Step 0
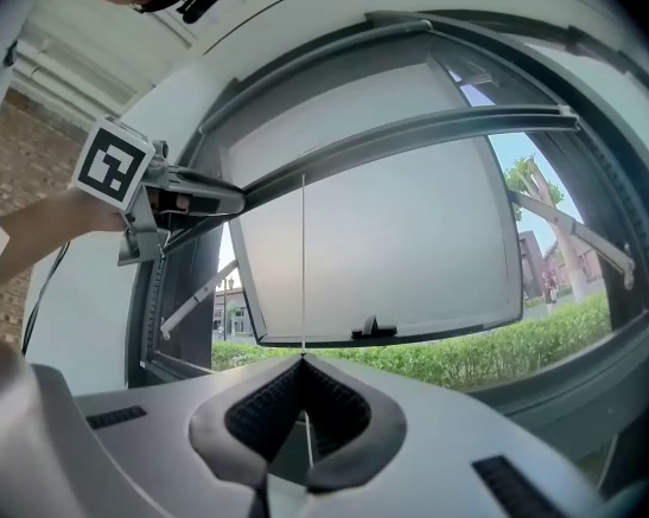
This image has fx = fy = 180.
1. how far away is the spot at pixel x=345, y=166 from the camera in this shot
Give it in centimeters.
18.7 cm
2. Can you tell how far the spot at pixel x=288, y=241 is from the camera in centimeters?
53.9 cm
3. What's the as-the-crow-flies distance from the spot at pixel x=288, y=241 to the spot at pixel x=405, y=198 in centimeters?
34.7 cm
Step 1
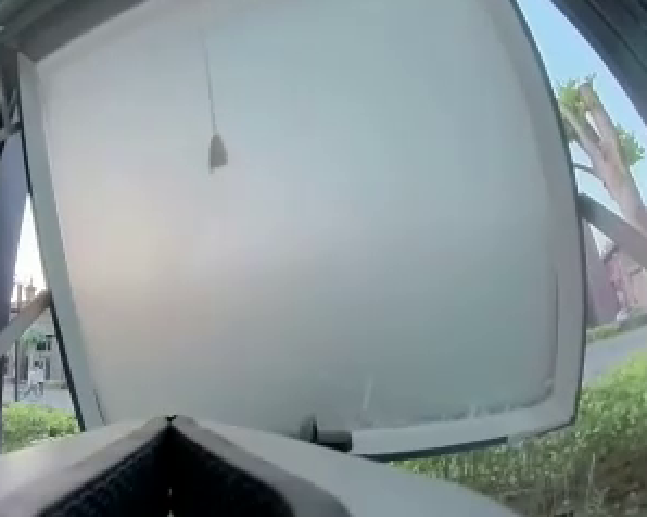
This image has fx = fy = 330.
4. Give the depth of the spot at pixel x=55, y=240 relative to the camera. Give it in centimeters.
42.4 cm
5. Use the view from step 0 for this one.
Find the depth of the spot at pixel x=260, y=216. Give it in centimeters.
56.5 cm
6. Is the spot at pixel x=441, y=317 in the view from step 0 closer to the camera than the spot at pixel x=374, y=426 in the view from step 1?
Yes
